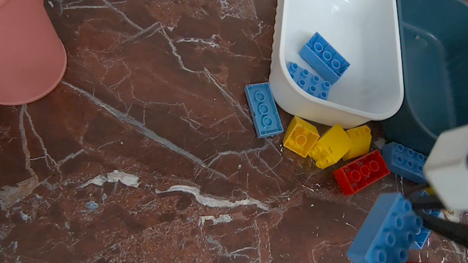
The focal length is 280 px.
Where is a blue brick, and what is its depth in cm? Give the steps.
Position in the image: (266, 119)
Edges: (255, 84), (271, 135)
Size in the image = sqrt((271 - 255)^2 + (135 - 84)^2) = 53 px
Actual size ≈ 6.5 cm
Distance from the camera = focal length * actual size / size in the image = 280 * 6.5 / 53 = 34.3 cm
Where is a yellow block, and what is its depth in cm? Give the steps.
Position in the image: (302, 135)
Edges: (293, 151), (308, 122)
Size in the image = sqrt((308 - 293)^2 + (151 - 122)^2) = 33 px
Actual size ≈ 3.8 cm
Distance from the camera = focal length * actual size / size in the image = 280 * 3.8 / 33 = 32.2 cm
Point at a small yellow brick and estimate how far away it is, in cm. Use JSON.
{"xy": [359, 135], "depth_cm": 34.2}
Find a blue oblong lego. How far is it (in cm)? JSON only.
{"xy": [406, 162], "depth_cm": 36.1}
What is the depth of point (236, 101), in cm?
34.7
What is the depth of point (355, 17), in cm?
44.0
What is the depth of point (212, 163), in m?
0.31
